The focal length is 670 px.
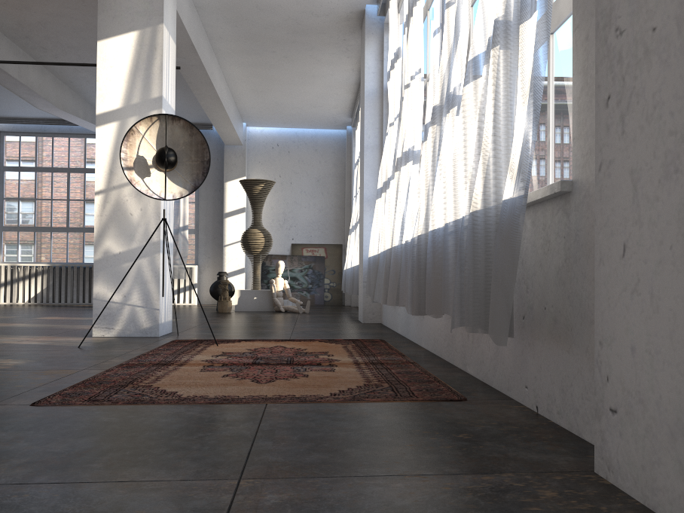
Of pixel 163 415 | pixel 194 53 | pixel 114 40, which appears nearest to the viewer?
pixel 163 415

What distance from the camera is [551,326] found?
243 centimetres

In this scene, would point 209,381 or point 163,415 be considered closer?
point 163,415

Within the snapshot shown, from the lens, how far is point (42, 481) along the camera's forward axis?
1.70 m

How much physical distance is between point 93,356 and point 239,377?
1.53m

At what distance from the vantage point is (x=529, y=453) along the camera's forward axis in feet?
6.37

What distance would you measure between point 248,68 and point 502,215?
30.3 ft

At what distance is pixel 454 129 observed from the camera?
13.1ft

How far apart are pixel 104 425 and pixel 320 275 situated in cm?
1264

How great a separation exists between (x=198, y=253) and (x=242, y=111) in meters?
3.45

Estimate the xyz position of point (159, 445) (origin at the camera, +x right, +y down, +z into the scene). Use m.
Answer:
(-0.56, 0.58, 2.07)

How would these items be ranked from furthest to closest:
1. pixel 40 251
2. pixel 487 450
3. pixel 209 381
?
pixel 40 251 > pixel 209 381 > pixel 487 450

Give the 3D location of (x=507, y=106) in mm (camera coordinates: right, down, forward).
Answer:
(664, -603, 2664)

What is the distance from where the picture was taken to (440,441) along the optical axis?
210 centimetres

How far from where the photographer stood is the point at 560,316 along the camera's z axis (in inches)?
92.1

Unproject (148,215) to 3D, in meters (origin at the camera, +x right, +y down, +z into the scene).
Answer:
(-1.76, -0.38, 6.21)

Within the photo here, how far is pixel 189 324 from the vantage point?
26.2 feet

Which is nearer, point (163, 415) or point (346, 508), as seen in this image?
point (346, 508)

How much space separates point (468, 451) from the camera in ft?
6.47

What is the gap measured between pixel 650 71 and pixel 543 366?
132 centimetres

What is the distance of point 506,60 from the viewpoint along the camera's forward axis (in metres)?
2.68

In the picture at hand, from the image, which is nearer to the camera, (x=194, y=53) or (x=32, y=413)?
(x=32, y=413)

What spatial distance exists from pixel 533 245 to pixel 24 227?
14442mm
